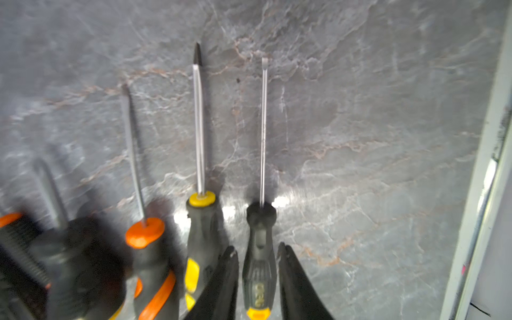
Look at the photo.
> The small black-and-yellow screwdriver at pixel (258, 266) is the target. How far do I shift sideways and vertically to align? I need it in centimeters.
0.1cm right, then 1.5cm down
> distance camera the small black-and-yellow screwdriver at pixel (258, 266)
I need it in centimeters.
10.7cm
